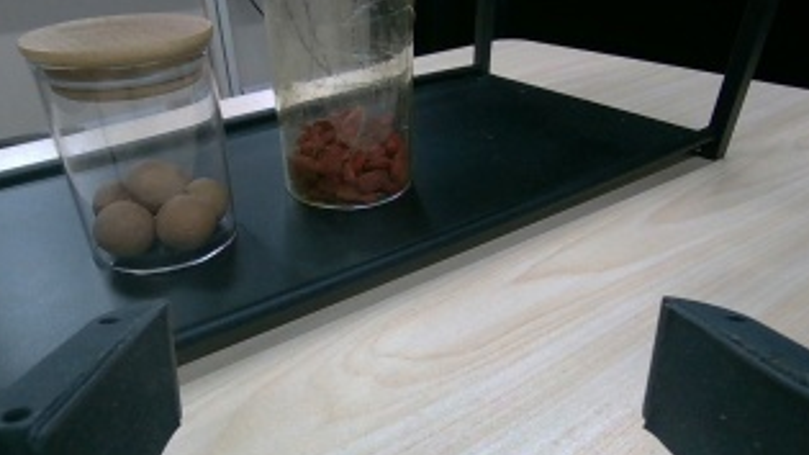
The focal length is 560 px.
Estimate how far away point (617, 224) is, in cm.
26.1
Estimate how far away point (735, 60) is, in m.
0.292
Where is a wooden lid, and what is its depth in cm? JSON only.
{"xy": [111, 42], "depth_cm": 18.9}
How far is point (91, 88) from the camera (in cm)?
18.5
